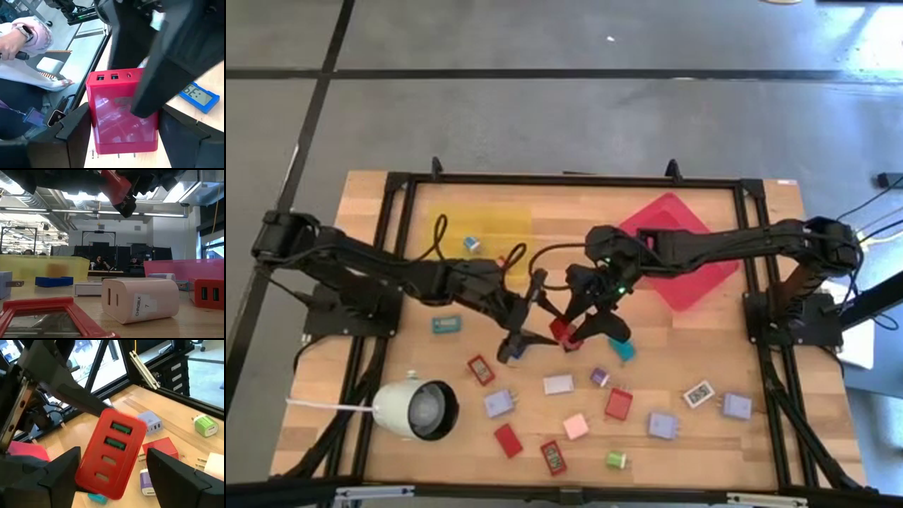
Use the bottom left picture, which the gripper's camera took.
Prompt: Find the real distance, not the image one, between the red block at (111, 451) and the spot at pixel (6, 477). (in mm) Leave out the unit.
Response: 68

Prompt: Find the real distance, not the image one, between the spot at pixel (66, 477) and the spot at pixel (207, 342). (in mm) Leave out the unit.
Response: 3243

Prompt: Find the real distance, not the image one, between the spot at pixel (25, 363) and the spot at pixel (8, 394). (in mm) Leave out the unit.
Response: 31

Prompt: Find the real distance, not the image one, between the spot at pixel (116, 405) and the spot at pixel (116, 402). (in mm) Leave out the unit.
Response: 22

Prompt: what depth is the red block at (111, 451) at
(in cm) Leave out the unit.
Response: 9.0

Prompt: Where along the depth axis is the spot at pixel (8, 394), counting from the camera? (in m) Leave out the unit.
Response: 0.115

